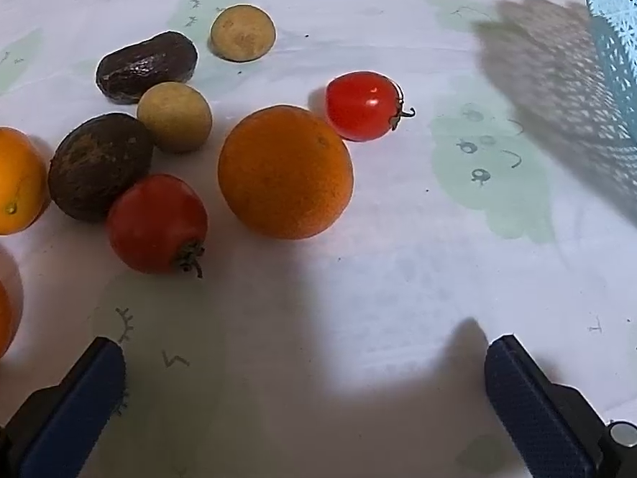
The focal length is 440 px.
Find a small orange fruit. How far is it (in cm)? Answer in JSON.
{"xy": [283, 165], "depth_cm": 11.3}
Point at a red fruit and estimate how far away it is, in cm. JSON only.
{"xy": [155, 226], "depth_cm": 11.4}
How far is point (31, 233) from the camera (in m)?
0.138
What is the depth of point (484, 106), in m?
0.173
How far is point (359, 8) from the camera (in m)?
0.222
